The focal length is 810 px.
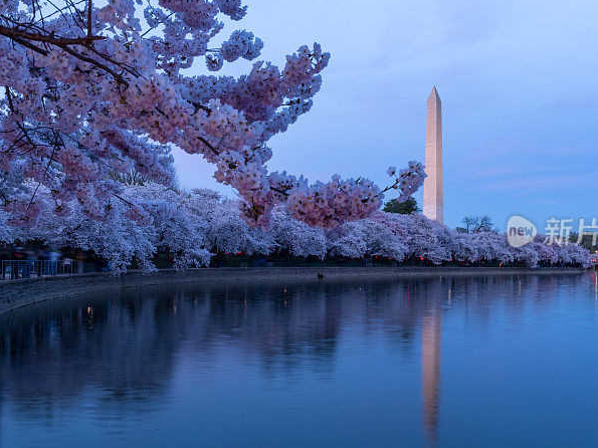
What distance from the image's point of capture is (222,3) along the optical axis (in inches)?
474

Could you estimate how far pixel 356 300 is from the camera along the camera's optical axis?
41637 mm

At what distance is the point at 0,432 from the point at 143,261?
126 feet

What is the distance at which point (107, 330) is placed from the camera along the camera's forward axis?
82.4ft

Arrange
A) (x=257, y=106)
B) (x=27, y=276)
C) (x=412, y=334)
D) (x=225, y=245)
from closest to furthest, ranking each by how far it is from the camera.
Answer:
(x=257, y=106), (x=412, y=334), (x=27, y=276), (x=225, y=245)

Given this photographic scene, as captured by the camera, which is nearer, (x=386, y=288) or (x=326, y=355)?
(x=326, y=355)

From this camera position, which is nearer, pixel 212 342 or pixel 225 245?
pixel 212 342

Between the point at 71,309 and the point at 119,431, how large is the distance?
22.2 m

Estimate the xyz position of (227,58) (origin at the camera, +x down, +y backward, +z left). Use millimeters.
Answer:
(-2670, -13081, 1151)

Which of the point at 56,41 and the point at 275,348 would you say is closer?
the point at 56,41

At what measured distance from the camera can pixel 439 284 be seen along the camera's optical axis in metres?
66.6

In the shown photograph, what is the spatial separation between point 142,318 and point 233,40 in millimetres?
18255

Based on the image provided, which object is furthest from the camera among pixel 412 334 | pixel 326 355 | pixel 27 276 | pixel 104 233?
pixel 104 233

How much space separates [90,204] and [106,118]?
511 cm

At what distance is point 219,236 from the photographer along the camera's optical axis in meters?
76.2

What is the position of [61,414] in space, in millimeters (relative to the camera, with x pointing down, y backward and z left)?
(3050, -13008, 3795)

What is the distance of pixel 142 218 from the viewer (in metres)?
19.4

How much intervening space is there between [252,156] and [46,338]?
56.2ft

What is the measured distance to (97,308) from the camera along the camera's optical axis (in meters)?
34.0

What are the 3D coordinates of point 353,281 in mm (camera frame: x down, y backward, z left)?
(5120, -71144, -4805)

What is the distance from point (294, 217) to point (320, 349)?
1374cm

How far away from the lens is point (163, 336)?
2399 cm

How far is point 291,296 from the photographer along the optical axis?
4507 cm
